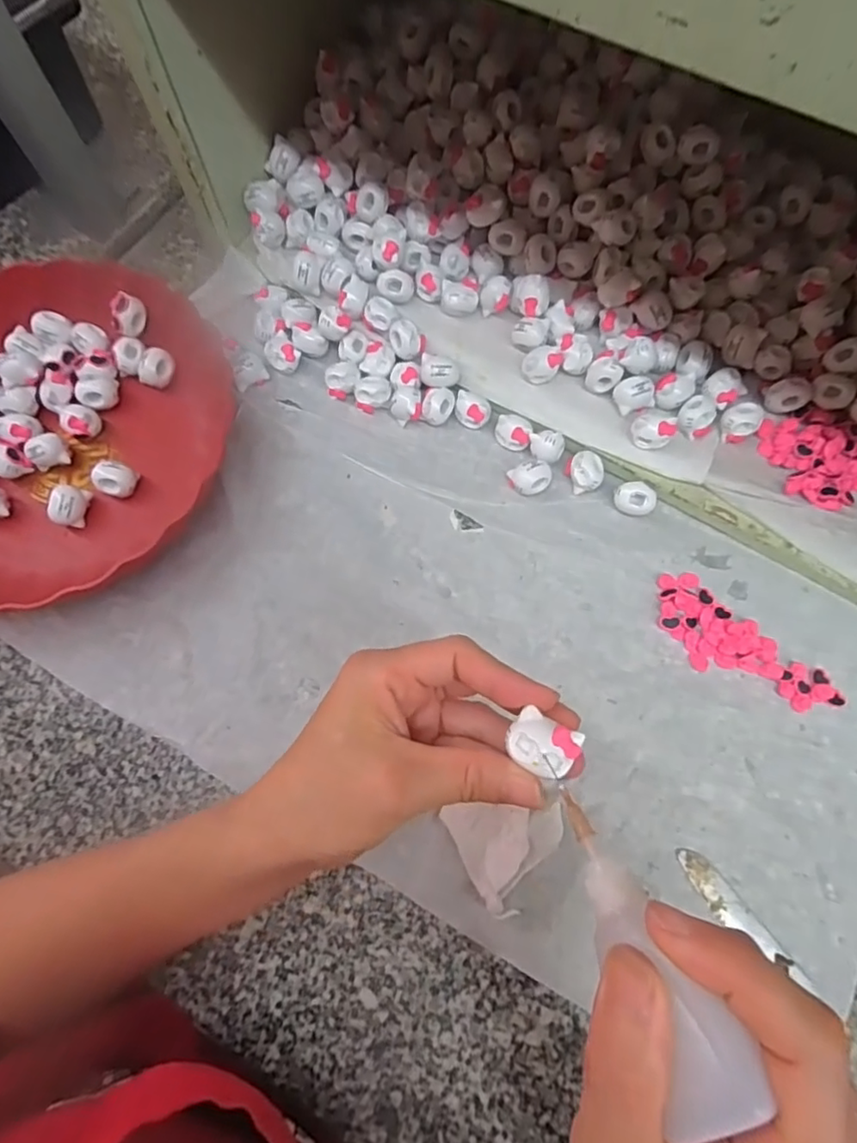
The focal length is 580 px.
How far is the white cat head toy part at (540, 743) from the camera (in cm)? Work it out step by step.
Edge pixels: (511, 723), (581, 762)
Real size ≈ 3.0 cm
Size in the image = sqrt((581 - 511)^2 + (762 - 723)^2) = 80 px
Depth = focal length * real size / size in the image = 580 * 3.0 / 80 = 21.8 cm
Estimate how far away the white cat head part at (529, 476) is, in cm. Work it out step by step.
Edge pixels: (506, 476), (552, 476)
Real size ≈ 3.0 cm
Size in the image = 552 - 506 = 46 px
Depth = focal length * real size / size in the image = 580 * 3.0 / 46 = 37.8 cm
